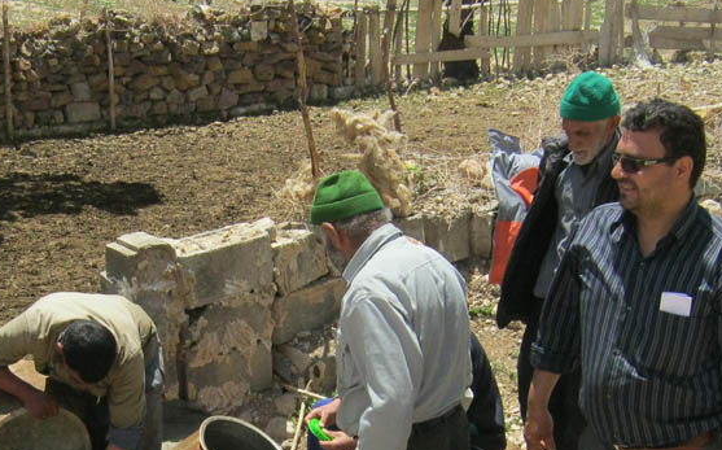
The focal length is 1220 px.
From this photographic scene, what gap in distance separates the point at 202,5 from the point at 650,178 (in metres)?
12.4

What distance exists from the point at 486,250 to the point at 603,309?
15.7 ft

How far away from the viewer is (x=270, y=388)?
22.3 ft

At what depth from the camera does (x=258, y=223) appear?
6739mm

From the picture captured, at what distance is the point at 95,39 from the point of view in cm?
1365

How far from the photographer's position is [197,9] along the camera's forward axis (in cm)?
1487

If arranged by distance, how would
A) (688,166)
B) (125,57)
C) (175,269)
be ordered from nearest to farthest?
(688,166), (175,269), (125,57)

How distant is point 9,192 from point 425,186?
14.1ft

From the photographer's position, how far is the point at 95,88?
45.1 feet

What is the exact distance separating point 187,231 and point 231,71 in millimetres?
5976

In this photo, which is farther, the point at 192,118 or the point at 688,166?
the point at 192,118

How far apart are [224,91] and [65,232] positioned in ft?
19.0

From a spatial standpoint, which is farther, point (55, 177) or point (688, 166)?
point (55, 177)

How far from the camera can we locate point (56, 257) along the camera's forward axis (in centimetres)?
859

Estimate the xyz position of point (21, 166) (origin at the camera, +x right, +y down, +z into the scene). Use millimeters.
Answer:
(-3339, -586, 11852)

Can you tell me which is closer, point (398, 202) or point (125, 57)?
point (398, 202)

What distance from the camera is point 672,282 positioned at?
11.1 feet

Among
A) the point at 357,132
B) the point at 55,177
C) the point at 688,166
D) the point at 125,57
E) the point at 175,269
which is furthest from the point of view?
the point at 125,57

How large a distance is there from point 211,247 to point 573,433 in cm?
240

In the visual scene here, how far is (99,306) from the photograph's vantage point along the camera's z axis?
477 centimetres

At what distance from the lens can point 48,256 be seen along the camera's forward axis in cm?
863

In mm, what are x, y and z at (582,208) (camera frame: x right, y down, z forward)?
(805, -57, 4634)

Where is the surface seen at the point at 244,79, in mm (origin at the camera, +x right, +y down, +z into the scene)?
(-1428, -1764, 15014)
